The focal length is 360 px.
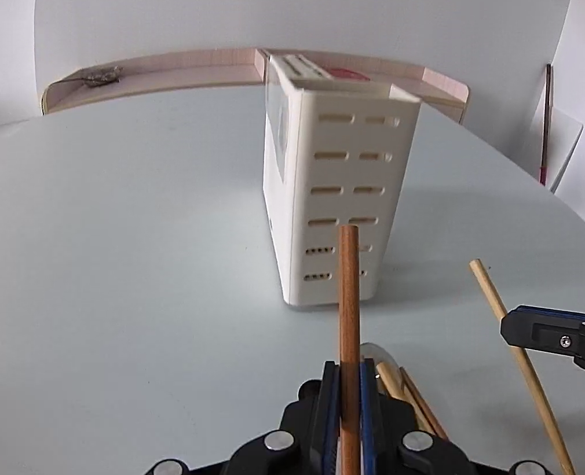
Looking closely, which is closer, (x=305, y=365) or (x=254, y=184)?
(x=305, y=365)

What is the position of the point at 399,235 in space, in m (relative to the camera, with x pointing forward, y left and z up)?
(0.349, -0.108, 0.004)

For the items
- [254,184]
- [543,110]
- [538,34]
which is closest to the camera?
[254,184]

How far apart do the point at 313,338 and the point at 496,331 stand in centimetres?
15.0

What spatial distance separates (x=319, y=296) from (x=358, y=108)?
0.134m

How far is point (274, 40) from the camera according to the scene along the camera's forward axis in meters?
1.337

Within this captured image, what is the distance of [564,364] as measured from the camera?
21.5cm

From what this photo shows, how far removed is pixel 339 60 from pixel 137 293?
57.29 inches

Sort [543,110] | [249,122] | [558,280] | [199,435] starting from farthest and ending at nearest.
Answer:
[543,110]
[249,122]
[558,280]
[199,435]

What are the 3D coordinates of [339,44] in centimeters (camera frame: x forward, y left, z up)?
(139.0, -16.6, 85.3)

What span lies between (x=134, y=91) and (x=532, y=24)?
6.319 feet

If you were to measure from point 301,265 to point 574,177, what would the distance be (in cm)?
199.7

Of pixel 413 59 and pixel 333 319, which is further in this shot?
pixel 413 59

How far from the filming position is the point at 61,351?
0.211 metres

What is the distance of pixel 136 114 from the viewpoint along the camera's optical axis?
66.0cm

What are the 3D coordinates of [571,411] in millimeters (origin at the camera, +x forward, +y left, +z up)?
(178, -204, -125)

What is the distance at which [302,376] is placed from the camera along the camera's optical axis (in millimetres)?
211

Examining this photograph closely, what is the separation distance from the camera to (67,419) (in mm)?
170

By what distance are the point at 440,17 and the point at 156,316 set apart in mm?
1739

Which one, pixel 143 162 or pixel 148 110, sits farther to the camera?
pixel 148 110

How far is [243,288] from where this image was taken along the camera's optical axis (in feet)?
0.900

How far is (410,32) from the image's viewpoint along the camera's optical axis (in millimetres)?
1386

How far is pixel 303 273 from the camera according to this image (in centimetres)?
24.4
